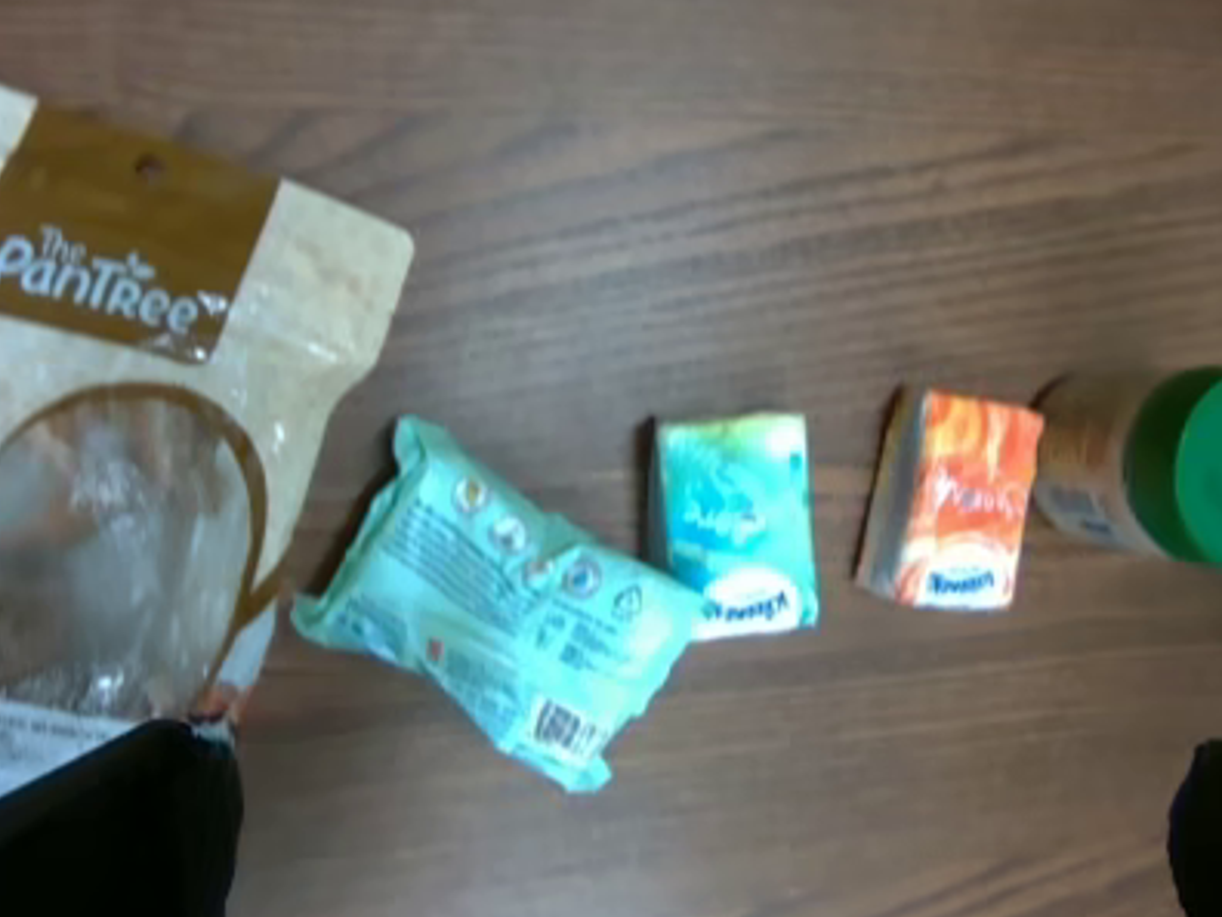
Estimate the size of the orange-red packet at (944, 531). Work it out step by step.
True size ≈ 7.4 cm
Endpoints: (931, 606), (969, 400)
Size in the image = √((969 − 931)² + (606 − 400)²) = 209 px
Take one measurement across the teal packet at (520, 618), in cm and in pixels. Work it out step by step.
True size ≈ 10.9 cm
Endpoints: (363, 526), (653, 696)
Size in the image = √((653 − 363)² + (696 − 526)²) = 336 px
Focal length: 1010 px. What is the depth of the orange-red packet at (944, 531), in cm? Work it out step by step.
Distance from the camera = focal length × true size ÷ size in the image = 1010 × 7.4 ÷ 209 = 35.8 cm
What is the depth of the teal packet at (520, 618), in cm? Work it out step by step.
Distance from the camera = focal length × true size ÷ size in the image = 1010 × 10.9 ÷ 336 = 32.8 cm
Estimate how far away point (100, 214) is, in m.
0.284
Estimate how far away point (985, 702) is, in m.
0.392
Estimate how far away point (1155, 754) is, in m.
0.414
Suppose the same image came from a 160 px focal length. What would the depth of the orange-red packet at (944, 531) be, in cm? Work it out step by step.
Distance from the camera = focal length × true size ÷ size in the image = 160 × 7.4 ÷ 209 = 5.7 cm
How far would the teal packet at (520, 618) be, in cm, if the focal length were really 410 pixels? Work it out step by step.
Distance from the camera = focal length × true size ÷ size in the image = 410 × 10.9 ÷ 336 = 13.3 cm
